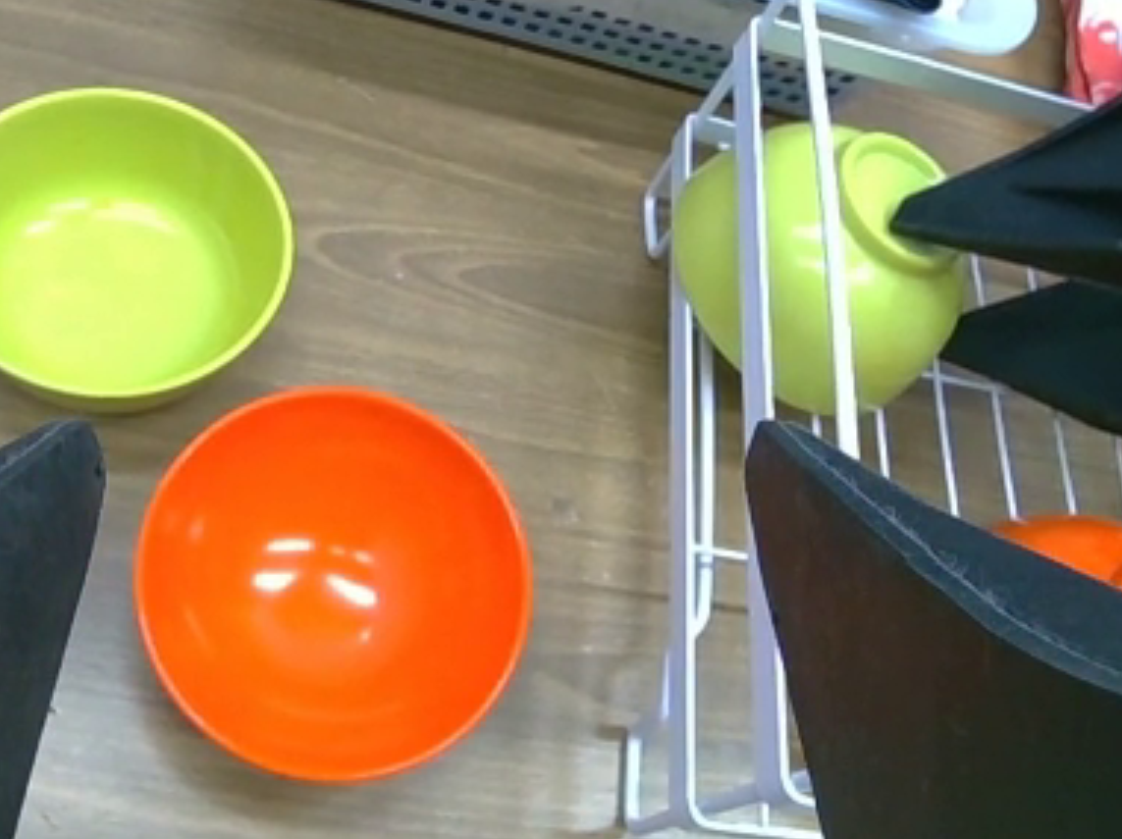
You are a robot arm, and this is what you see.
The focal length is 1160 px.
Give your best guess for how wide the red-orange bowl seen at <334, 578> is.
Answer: Around 4.4 inches across.
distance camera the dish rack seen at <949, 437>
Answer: Roughly 18.9 inches from the viewpoint.
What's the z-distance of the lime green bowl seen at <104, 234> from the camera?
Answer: The camera is 15.8 inches from the lime green bowl seen at <104, 234>.
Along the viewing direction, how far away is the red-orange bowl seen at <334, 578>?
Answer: Maybe 14.0 inches.
